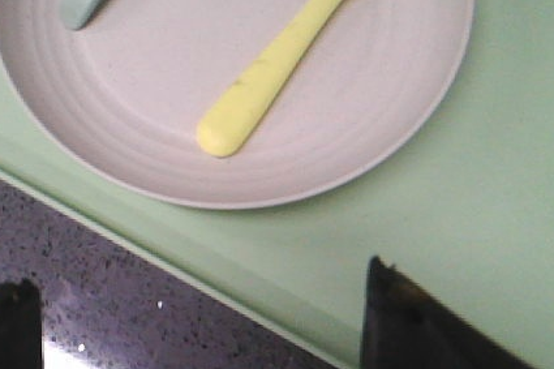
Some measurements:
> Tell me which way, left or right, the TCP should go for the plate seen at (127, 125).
left
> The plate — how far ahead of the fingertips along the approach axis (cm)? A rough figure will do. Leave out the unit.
19
